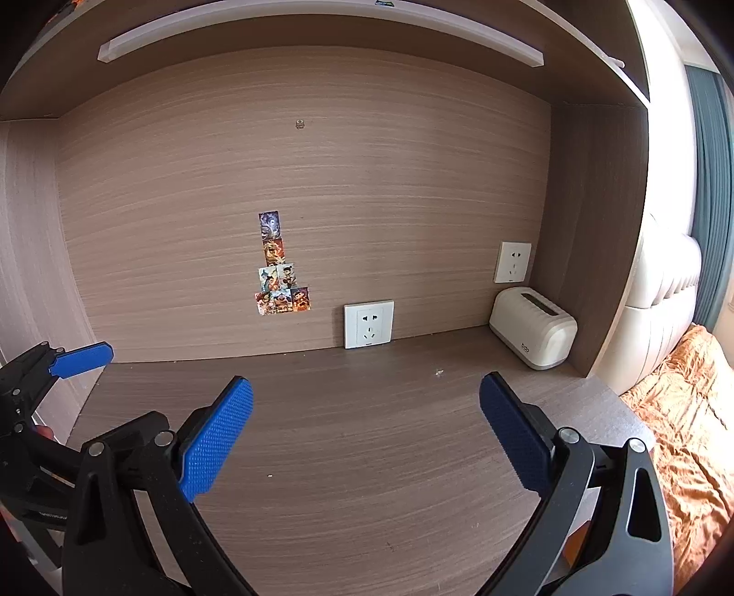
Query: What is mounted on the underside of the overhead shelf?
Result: A long white light bar
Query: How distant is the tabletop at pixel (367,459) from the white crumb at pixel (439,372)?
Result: 19.8 cm
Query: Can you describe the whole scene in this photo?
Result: A black gripper with blue textured pads reaches over a mostly empty desk, with a small cream appliance with a slot in its top at the back right. The back panel has a cluster of colorful stickers and two white power outlets. On the right, beyond the desk, there is a bed with a padded white headboard and orange bedding, and a blue-green curtain.
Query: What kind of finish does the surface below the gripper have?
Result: Brown-grey wood grain
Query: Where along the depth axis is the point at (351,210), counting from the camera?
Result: 39.5 cm
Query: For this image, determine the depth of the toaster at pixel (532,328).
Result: 42.7 cm
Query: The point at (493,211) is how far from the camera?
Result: 45.1 cm
